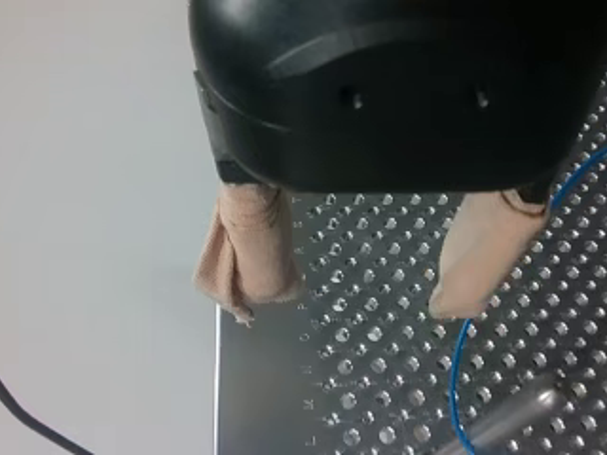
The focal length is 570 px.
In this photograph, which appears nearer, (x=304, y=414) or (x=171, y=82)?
(x=304, y=414)

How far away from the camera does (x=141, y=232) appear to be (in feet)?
1.25

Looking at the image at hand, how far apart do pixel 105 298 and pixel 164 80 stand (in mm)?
190

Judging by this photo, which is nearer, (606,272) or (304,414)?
(304,414)

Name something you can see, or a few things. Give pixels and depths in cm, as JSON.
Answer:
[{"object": "post", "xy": [501, 421], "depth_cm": 19.8}]

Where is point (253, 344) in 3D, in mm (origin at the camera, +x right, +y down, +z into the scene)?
(-30, 69, 341)

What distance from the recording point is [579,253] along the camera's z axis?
0.39m

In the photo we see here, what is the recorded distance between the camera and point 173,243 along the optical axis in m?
0.38

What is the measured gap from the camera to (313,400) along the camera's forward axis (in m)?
0.33

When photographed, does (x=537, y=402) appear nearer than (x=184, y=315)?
Yes

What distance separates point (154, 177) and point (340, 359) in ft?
0.59

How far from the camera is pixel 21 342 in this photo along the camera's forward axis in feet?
1.11

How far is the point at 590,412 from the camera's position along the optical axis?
0.33m

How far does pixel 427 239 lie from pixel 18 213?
0.27 meters

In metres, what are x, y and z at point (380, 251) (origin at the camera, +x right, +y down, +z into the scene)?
(0.051, 0.016, 0.380)

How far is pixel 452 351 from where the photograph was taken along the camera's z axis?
34.6 cm

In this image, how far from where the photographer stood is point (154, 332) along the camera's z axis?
34.3 cm

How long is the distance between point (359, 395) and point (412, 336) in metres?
0.05
